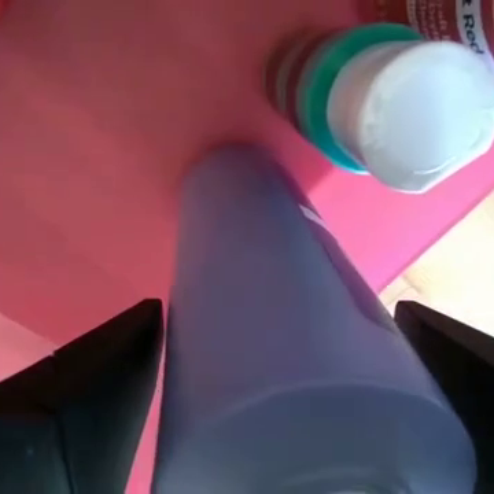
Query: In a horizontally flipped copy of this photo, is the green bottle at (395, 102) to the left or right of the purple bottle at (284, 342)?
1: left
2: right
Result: 1
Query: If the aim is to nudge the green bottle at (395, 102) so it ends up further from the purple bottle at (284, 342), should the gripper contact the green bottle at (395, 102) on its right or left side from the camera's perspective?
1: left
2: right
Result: 1
